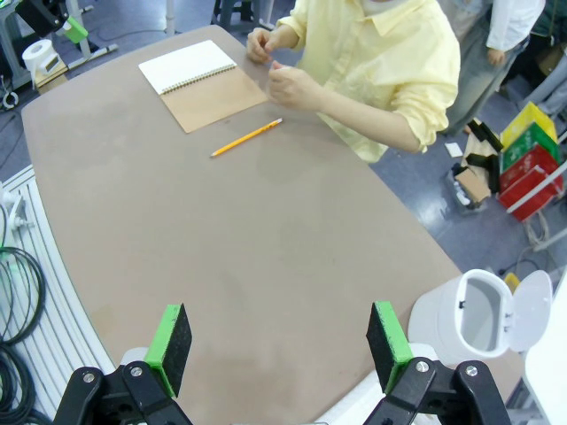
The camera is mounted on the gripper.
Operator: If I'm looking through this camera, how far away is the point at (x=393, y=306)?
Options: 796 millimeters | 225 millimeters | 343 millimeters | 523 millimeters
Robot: 523 millimeters
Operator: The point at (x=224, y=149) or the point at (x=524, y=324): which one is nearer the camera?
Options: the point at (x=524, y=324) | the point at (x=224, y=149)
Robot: the point at (x=524, y=324)
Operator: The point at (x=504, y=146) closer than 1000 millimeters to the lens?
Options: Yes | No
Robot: No
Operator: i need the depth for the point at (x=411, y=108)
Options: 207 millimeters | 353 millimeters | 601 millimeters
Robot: 601 millimeters
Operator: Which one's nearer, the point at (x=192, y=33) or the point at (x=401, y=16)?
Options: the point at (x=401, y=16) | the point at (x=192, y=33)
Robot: the point at (x=401, y=16)
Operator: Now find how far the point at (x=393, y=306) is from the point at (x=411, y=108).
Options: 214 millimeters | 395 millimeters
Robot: 395 millimeters
